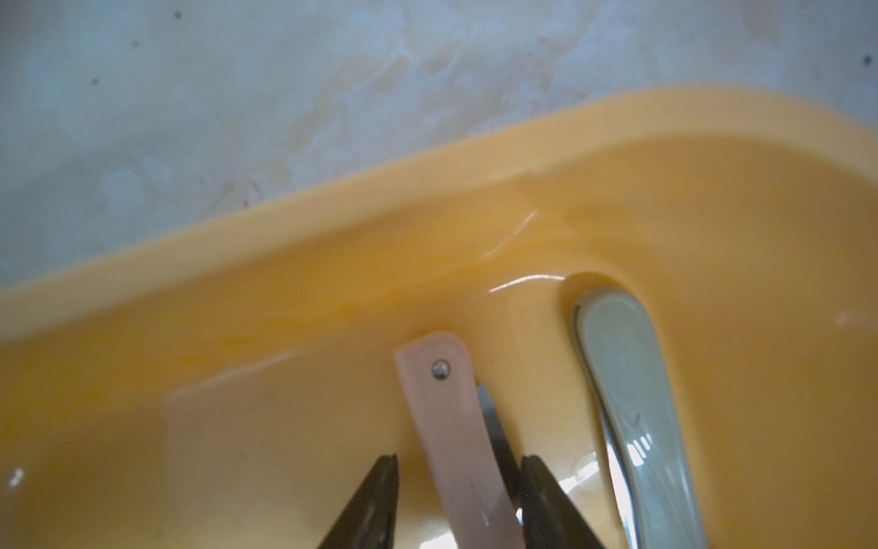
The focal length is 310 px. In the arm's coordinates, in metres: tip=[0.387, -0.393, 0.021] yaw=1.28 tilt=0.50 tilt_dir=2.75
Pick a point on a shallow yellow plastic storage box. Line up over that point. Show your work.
Shallow yellow plastic storage box: pixel (202, 403)
Spot straight below the gripper: (444, 456)
Offset right in the image: about -0.072 m
Offset up in the image: about 0.017 m
Image right, in the arm's axes = (cos(yaw), sin(yaw)) = (cos(1.28), sin(1.28)) = (0.287, 0.958)
Image up, in the arm's axes = (-sin(yaw), cos(yaw)) = (-0.958, 0.287)
Move = offset right * image right + offset up * image up = -0.072 * (0.287, 0.958) + 0.017 * (-0.958, 0.287) = (-0.037, -0.064) m
New position = tip + move = (0.387, -0.393) + (-0.037, -0.064) = (0.350, -0.457) m
Length of the move = sqrt((-0.037)^2 + (-0.064)^2) = 0.074 m
Lined up already (within 0.02 m)? 0.074 >= 0.02, so no
